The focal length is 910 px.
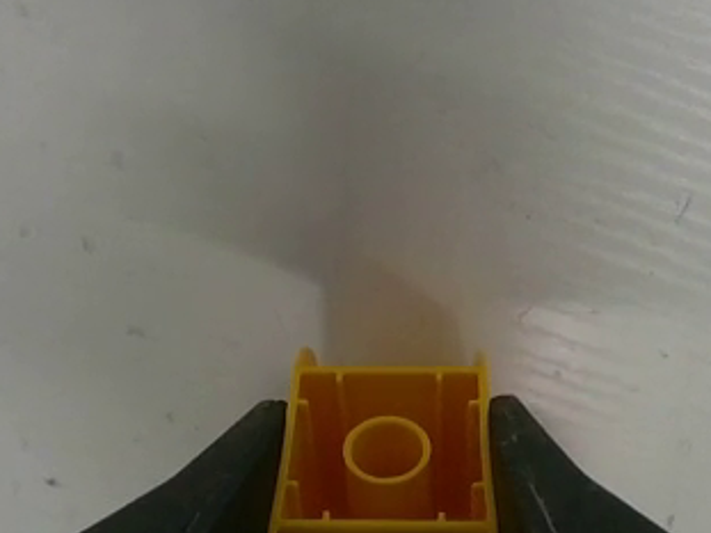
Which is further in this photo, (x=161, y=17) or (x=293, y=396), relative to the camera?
(x=161, y=17)

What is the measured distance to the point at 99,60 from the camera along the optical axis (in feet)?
0.548

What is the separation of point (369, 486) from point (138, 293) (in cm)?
7.5

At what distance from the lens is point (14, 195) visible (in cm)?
18.2

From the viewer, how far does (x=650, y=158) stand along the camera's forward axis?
0.153 m

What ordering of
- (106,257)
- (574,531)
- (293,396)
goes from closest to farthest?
(574,531) < (293,396) < (106,257)

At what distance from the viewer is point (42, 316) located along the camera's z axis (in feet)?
0.631

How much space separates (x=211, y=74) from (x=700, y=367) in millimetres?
105

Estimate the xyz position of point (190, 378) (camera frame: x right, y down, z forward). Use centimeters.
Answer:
(-3.4, 2.3, 19.1)

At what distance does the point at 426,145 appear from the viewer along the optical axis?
0.161 meters

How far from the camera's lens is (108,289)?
18.6 centimetres

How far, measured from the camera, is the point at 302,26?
15.7 centimetres

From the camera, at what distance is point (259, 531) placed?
0.377 feet

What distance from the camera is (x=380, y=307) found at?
0.175 metres

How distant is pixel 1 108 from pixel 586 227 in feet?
0.364

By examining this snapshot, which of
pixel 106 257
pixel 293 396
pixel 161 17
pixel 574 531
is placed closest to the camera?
pixel 574 531

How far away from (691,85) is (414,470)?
7.8 cm

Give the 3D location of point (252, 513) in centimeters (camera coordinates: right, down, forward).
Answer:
(-1.2, 3.0, 11.0)

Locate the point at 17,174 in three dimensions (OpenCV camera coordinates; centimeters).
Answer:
(-6.5, -1.8, 18.0)

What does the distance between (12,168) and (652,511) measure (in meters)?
0.145

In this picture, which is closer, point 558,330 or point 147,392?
point 558,330

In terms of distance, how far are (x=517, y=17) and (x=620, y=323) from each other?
0.195ft

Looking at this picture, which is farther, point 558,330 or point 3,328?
point 3,328
